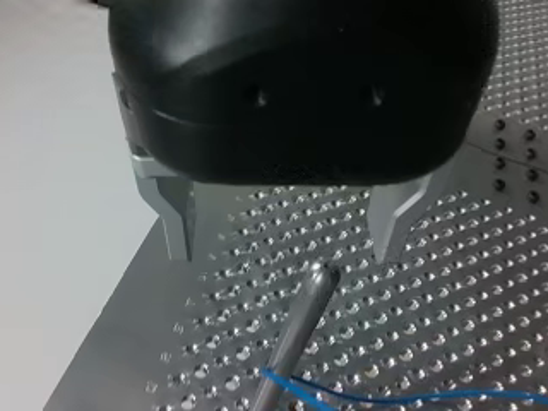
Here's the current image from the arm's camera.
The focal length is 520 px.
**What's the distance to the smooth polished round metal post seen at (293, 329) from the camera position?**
Somewhere near 20.4 centimeters.

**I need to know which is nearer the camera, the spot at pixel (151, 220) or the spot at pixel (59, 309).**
That would be the spot at pixel (59, 309).

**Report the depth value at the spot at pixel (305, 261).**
Maybe 37.7 centimeters.

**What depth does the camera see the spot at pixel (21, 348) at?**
Depth: 29.8 centimeters.

